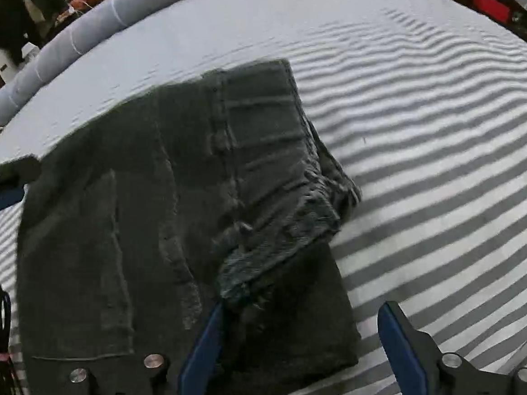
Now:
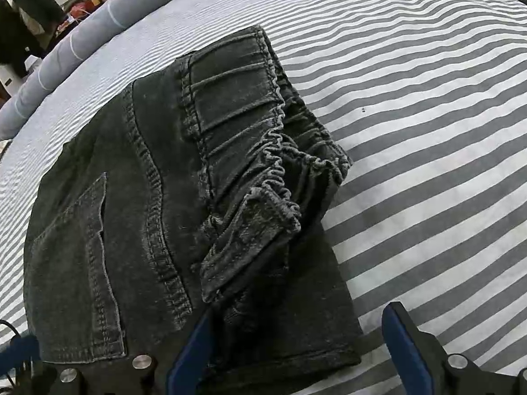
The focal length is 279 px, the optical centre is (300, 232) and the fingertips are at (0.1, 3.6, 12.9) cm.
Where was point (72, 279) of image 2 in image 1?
[78, 276]
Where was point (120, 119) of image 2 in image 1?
[137, 122]
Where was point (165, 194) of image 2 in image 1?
[181, 201]
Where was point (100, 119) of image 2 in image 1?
[111, 119]
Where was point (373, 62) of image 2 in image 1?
[374, 94]
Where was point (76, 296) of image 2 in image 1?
[83, 293]
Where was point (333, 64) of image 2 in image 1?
[338, 93]
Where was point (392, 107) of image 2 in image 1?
[391, 140]
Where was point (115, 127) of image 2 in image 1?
[129, 129]
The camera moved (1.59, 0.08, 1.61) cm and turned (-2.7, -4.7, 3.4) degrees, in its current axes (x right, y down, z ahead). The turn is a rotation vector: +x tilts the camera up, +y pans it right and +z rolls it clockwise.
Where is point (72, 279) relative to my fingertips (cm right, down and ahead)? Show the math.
Match in image 1: (78, 276)
Lens distortion: too large to triangulate
Depth ≈ 13.9 cm
Right of the camera ≈ -15.3 cm
Down from the camera ≈ 3.2 cm
Offset = (right, down, depth) - fingertips = (-15.3, 3.2, 13.9) - (0.1, 3.6, 12.9) = (-15.4, -0.4, 1.0) cm
If I closed now, would that point be between the fingertips? no
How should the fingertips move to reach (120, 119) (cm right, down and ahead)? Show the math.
Match in image 1: (137, 122)
Lens distortion: too large to triangulate
Depth ≈ 13.9 cm
Right of the camera ≈ -11.4 cm
Down from the camera ≈ -7.1 cm
Offset = (right, down, depth) - fingertips = (-11.4, -7.1, 13.9) - (0.1, 3.6, 12.9) = (-11.5, -10.7, 1.0) cm
If I closed now, would that point be between the fingertips? no
